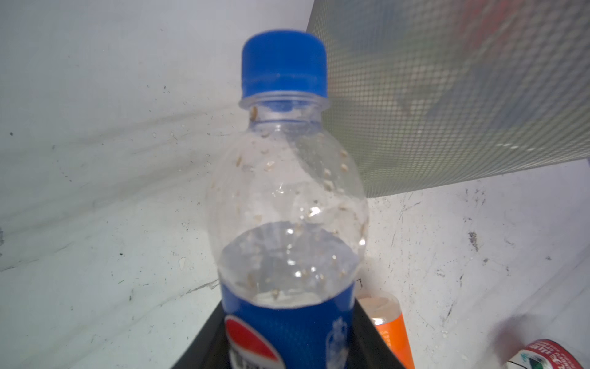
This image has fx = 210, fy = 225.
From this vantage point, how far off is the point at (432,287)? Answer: about 11.2 inches
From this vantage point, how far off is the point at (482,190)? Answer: about 13.6 inches
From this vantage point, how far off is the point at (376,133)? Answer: about 5.8 inches
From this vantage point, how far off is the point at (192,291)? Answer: about 8.7 inches
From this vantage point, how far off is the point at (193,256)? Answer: about 9.0 inches
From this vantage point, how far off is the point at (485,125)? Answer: about 4.0 inches
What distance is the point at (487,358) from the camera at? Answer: about 10.9 inches
